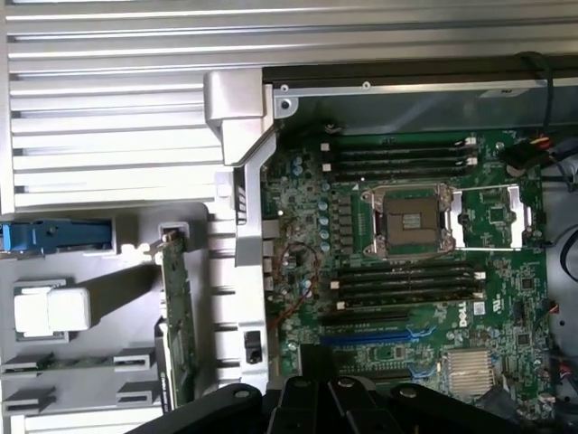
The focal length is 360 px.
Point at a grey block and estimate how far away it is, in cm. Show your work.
Position in the image: (29, 401)
Endpoints: (28, 388), (29, 414)
Span in the image = sqrt((29 - 28)^2 + (414 - 388)^2) = 26 px
Real span ≈ 2.6 cm
Depth = focal length * real span / span in the image = 360 * 2.6 / 26 = 36.0 cm
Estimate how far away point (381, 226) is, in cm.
36.4
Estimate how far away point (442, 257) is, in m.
0.367
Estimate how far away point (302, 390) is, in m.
0.102
